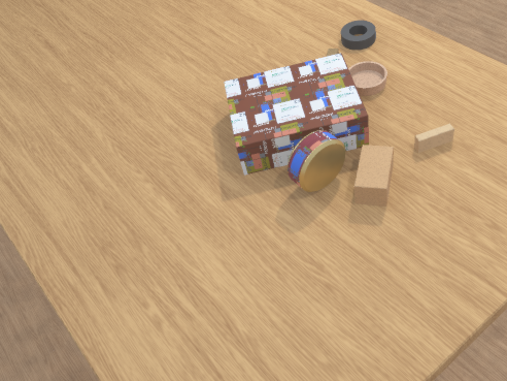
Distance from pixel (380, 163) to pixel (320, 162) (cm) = 8.3
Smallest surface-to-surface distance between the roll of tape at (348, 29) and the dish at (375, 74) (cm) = 5.8
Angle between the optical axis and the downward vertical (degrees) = 41
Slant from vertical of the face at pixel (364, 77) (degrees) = 90
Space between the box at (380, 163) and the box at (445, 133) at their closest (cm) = 4.2
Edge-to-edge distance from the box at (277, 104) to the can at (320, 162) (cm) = 1.2
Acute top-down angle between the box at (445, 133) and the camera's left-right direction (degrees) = 17
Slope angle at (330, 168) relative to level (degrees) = 90
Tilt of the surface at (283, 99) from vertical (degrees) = 90
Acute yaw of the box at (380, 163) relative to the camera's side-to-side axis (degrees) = 75
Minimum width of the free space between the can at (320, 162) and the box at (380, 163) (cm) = 2.1
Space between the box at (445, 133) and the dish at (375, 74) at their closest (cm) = 13.3
